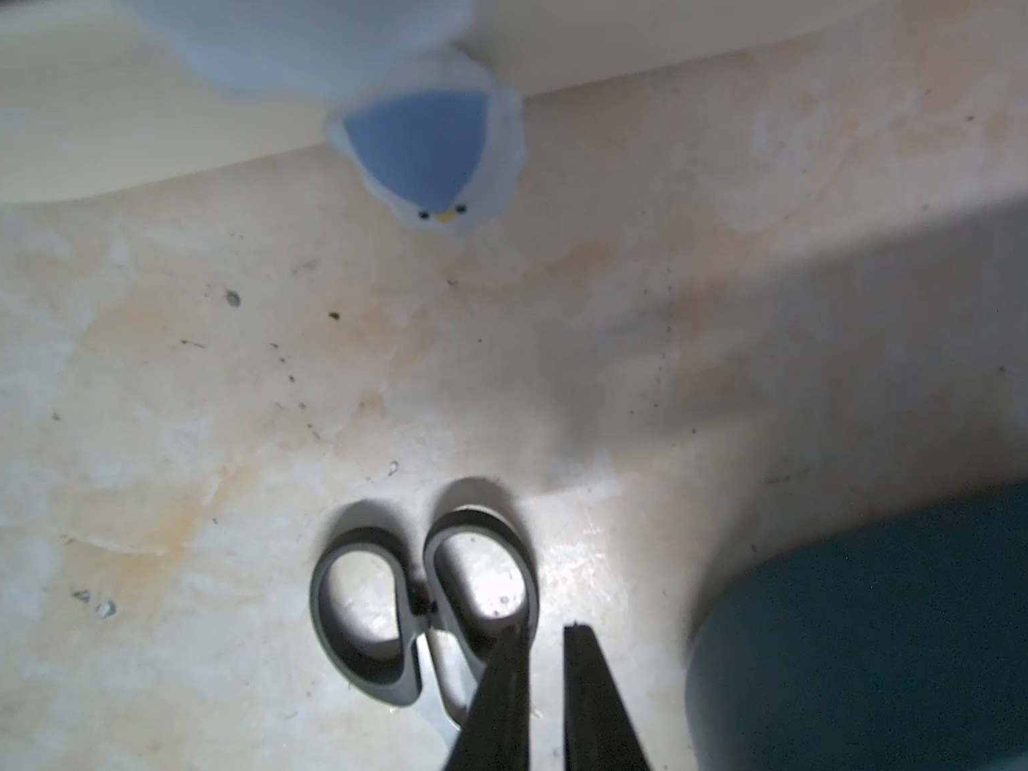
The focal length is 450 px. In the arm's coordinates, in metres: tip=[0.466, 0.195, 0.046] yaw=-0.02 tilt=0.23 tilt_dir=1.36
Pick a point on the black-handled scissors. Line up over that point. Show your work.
Black-handled scissors: pixel (436, 606)
Where the gripper would land: (531, 570)
Offset right in the image ≈ -0.027 m
Offset up in the image ≈ -0.012 m
Image right, in the arm's axes = (cos(yaw), sin(yaw)) = (cos(-0.02), sin(-0.02)) = (1.000, -0.020)
Image up, in the arm's axes = (-sin(yaw), cos(yaw)) = (0.020, 1.000)
Move = offset right × image right + offset up × image up = -0.027 × (1.000, -0.020) + (-0.012) × (0.020, 1.000) = (-0.027, -0.011) m
Target = tip + move = (0.466, 0.195) + (-0.027, -0.011) = (0.439, 0.184) m
Length of the move = √((-0.027)² + (-0.011)²) = 0.029 m
Lined up before moving (within 0.02 m)? 0.029 ≥ 0.02, so no
